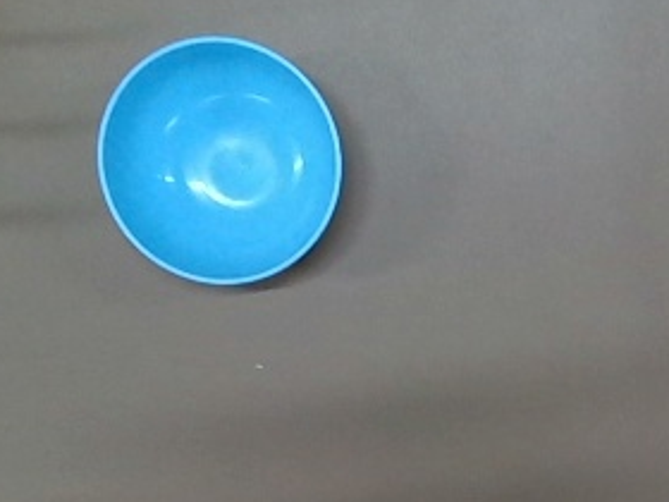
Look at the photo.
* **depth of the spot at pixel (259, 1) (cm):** 57.4
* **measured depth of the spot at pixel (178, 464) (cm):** 60.1
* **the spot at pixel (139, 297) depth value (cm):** 59.6
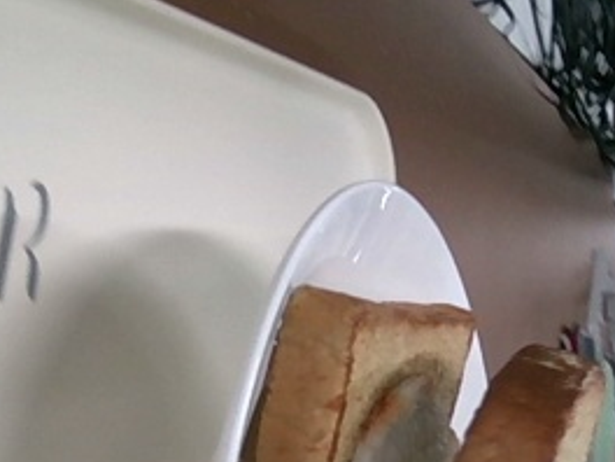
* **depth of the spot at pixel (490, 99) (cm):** 68.1
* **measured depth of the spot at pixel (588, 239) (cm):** 108.9
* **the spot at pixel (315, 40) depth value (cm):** 39.6
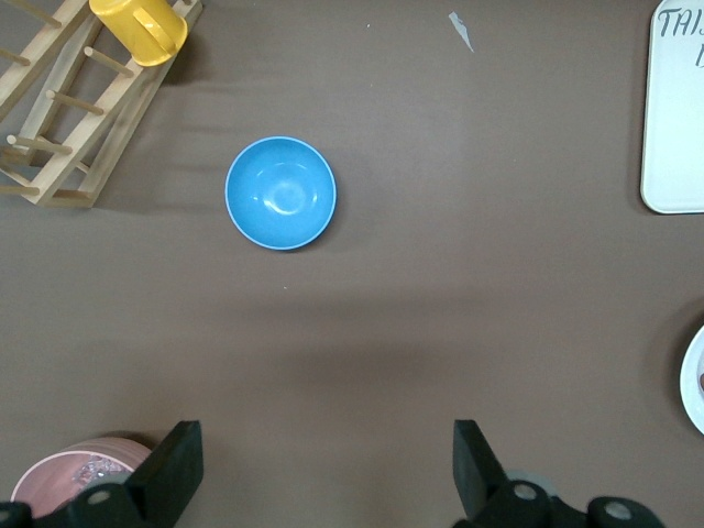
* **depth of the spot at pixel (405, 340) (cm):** 58.1
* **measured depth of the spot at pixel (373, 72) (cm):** 53.5
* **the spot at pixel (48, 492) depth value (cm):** 58.5
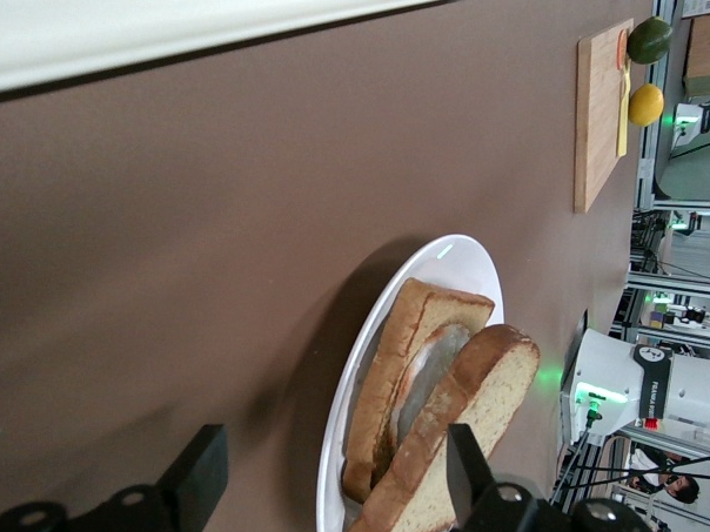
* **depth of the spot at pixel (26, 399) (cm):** 13.1
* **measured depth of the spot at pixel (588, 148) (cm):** 62.7
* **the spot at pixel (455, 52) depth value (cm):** 31.1
